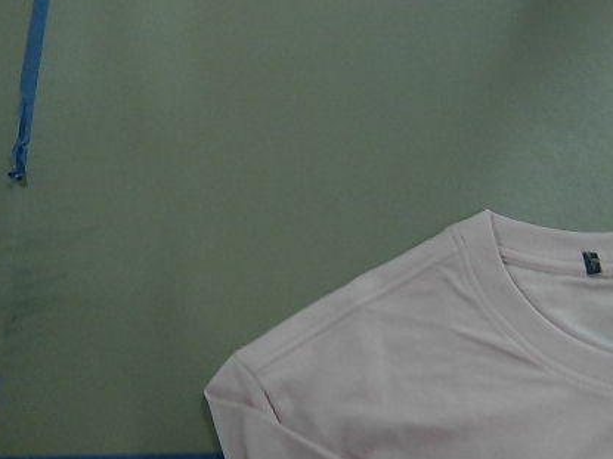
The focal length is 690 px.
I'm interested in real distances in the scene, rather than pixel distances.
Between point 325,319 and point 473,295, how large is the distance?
77mm

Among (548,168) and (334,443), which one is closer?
(334,443)

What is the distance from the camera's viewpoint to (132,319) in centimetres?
34.9

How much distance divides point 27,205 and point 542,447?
293 millimetres

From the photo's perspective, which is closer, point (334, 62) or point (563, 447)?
point (563, 447)

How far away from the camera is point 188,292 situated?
1.162ft

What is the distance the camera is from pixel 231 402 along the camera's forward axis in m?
0.330

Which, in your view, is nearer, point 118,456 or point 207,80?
point 118,456

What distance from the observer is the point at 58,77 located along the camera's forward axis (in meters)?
0.407

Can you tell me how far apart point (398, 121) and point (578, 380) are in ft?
0.554

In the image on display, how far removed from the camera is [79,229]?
0.369 meters

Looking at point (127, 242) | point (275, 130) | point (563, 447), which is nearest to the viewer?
point (563, 447)

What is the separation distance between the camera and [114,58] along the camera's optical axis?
1.350ft

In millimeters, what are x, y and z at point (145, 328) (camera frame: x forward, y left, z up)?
(347, 81, -50)

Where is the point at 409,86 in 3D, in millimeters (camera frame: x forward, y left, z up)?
(402, -60, 83)

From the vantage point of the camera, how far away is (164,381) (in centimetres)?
33.6

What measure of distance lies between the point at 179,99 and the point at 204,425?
0.185m

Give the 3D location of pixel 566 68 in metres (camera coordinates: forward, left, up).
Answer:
(0.407, -0.153, 0.095)

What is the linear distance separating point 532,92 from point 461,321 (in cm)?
14.7

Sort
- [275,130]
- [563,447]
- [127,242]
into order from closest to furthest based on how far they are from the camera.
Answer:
[563,447] < [127,242] < [275,130]

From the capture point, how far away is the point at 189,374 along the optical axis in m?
0.338

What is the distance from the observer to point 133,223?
0.370 meters

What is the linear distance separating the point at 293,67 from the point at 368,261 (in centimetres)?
12.9
